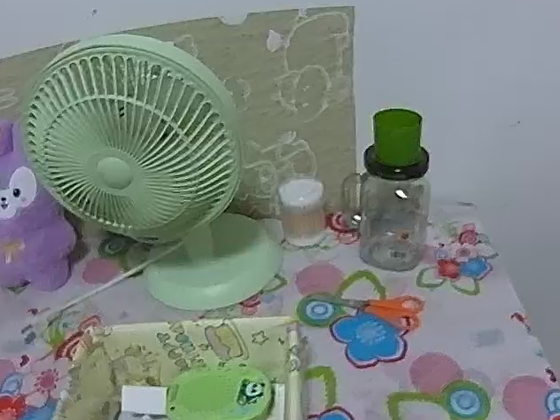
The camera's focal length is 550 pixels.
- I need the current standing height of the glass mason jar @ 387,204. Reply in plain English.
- I'd say 13.5 cm.
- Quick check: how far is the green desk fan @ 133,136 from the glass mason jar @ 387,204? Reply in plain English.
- That's roughly 29.1 cm.
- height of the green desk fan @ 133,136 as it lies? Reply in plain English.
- Its top is 31.5 cm up.
